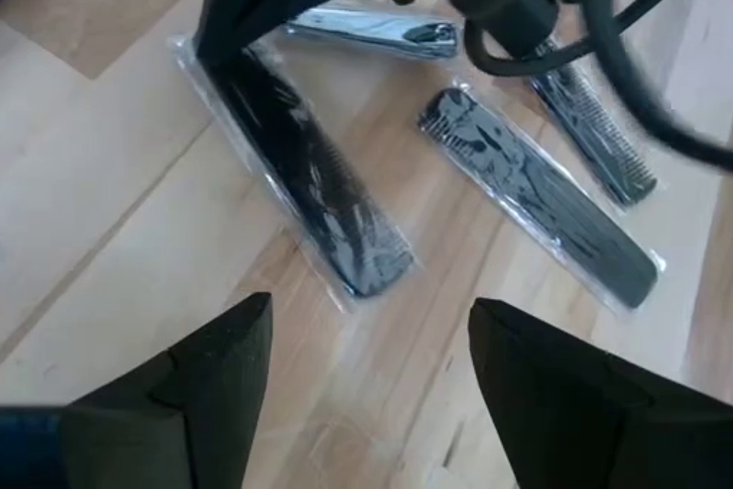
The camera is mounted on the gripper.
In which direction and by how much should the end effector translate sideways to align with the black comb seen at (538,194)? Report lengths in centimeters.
8.3 right
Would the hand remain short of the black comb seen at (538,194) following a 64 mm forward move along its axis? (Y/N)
Y
